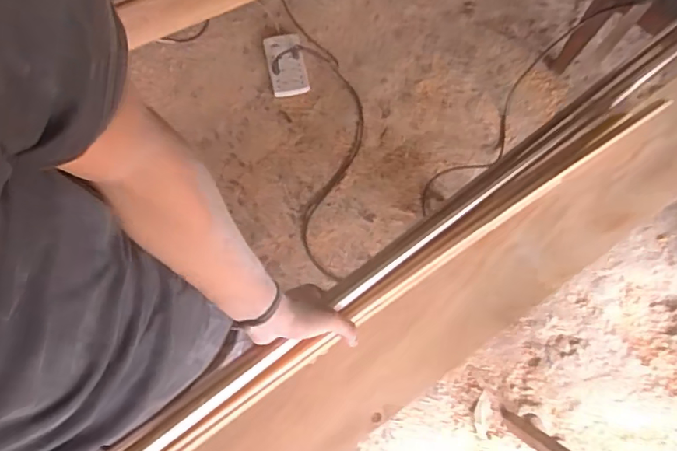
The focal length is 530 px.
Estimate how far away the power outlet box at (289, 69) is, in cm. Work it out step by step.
Endpoints: (280, 34), (292, 97)
Real size ≈ 19.8 cm
Size in the image = √((292 - 280)² + (97 - 34)²) = 64 px
Distance from the camera = focal length · real size / size in the image = 530 · 19.8 / 64 = 164.0 cm
